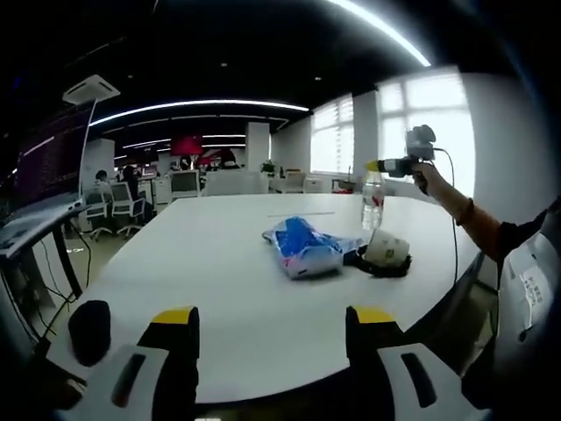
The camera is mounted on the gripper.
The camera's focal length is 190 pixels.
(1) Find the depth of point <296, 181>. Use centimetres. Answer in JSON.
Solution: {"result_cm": 353.7}
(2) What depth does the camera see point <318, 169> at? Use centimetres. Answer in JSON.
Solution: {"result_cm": 460.2}
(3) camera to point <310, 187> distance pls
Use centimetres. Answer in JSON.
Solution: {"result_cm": 364.7}
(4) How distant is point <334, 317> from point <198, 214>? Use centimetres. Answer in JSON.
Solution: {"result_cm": 64.9}
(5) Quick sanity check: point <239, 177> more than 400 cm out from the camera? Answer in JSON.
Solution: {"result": false}
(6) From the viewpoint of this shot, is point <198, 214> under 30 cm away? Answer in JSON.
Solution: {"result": false}
